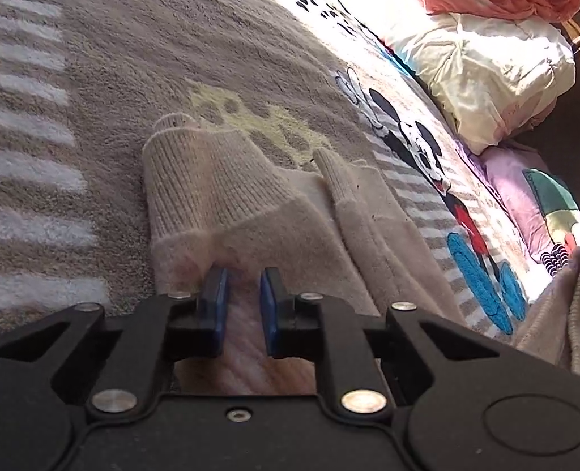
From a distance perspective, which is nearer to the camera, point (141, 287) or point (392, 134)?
point (141, 287)

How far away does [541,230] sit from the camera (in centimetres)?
73.8

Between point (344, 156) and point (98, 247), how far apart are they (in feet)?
0.81

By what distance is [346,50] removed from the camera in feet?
1.80

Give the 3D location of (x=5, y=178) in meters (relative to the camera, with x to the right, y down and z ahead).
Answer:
(-0.093, -0.017, 0.116)

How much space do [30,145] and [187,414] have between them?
0.12 metres

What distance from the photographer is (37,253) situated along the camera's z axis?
0.372ft

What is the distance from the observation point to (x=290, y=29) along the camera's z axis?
0.42 metres

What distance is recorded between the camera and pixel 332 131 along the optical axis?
1.142ft

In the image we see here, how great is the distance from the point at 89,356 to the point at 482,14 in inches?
37.22

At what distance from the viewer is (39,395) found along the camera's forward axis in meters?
0.06

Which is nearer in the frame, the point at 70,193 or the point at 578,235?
the point at 70,193

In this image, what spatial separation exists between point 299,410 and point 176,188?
0.346 ft

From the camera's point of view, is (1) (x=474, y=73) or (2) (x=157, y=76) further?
(1) (x=474, y=73)

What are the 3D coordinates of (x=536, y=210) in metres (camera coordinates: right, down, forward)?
(0.500, -0.033, 0.749)

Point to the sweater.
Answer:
[272, 212]

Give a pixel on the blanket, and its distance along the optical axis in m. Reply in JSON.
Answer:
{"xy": [136, 42], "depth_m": 0.212}

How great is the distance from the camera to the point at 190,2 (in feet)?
0.95

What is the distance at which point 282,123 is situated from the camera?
0.946 ft
